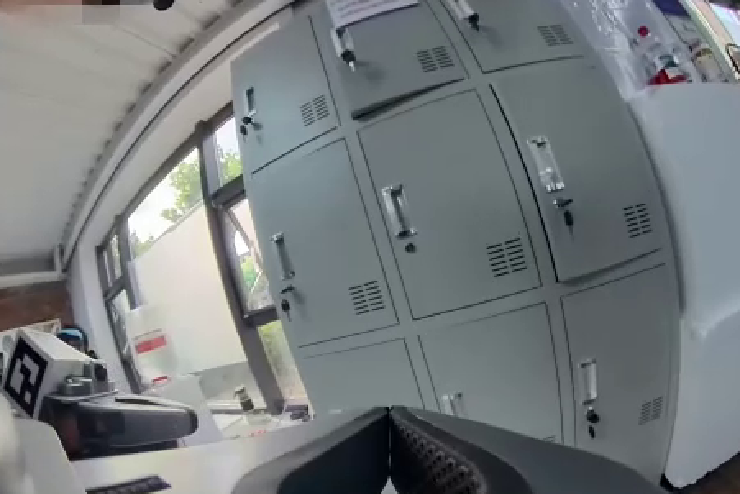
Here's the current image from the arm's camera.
**Question:** I'm about to grab the lockers at <450, 207>. How wide is it? Give it in inches. Round it.
**Answer:** Around 10in across.

**Question:** What depth would a depth sensor at the camera report for the lockers at <450, 207>? Give it in inches. Round it.
**Answer:** It's 18in away.

